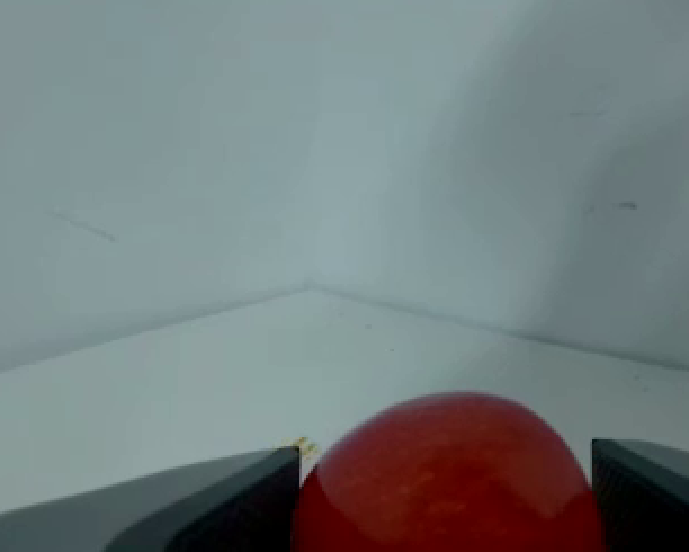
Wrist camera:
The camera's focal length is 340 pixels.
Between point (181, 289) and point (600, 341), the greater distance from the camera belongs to point (181, 289).
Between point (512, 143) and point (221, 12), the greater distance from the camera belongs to point (221, 12).
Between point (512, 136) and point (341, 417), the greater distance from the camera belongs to point (512, 136).
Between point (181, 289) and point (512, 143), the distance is 41 centimeters.
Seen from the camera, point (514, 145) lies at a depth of 31 centimeters.
